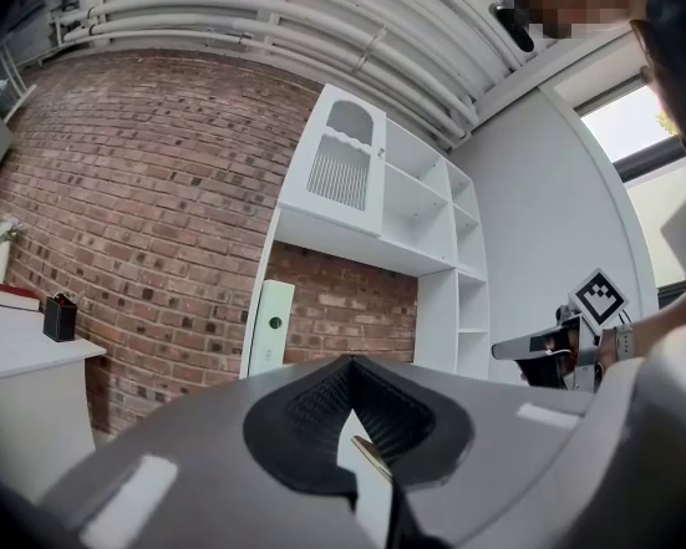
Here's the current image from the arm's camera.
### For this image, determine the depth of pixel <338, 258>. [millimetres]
~828 mm

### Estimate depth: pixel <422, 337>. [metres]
~0.795 m

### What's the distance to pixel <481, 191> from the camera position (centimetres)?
~113.3 cm

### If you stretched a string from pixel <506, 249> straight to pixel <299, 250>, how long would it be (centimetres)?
~119.9 cm

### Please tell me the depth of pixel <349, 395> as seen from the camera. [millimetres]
~103 mm

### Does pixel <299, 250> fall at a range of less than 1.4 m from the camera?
Yes

